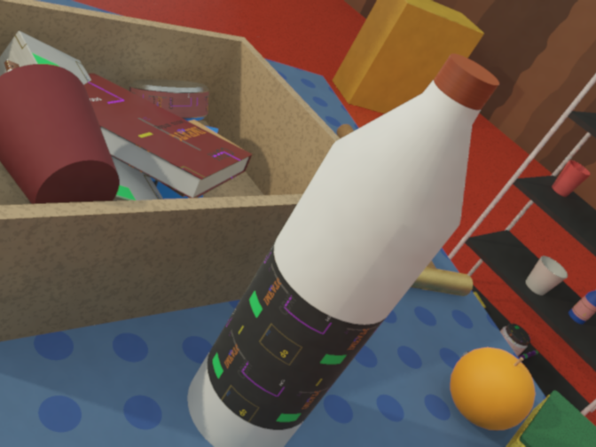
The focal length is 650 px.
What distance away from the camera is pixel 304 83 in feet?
3.634

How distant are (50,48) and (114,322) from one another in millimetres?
281

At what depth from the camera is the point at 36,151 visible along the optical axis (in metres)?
0.416

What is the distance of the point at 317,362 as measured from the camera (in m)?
0.414

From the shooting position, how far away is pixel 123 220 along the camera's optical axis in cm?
43.5

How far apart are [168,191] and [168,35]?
0.201 metres

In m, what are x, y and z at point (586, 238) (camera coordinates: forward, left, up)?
(1.665, -0.726, -0.037)

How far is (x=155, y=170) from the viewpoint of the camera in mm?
525

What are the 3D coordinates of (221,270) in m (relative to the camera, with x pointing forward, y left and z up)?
(0.551, 0.066, -0.040)

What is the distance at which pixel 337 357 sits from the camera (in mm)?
417

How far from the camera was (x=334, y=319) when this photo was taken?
1.288 ft

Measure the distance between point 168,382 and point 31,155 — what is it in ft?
0.651

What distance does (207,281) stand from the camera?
55.1 centimetres

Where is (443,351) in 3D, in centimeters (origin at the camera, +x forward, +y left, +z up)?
(69.6, -15.4, -13.6)

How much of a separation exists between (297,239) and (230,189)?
36.1 cm

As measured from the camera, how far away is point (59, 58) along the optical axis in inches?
23.93

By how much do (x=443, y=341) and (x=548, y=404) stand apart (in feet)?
0.394
